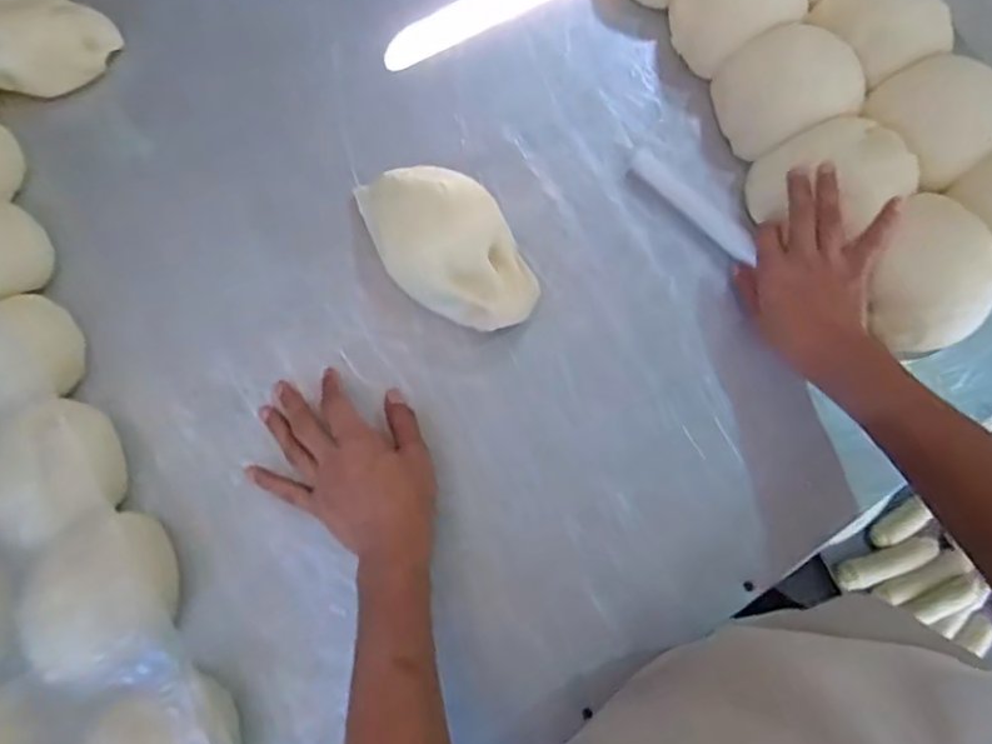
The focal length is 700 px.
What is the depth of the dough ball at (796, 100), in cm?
60.5
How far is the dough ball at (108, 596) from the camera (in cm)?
45.5
